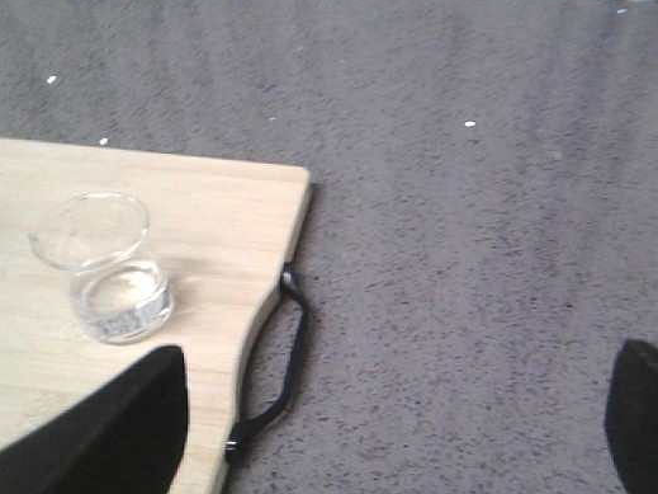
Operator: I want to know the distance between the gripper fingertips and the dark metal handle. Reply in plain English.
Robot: It's 19.3 centimeters.
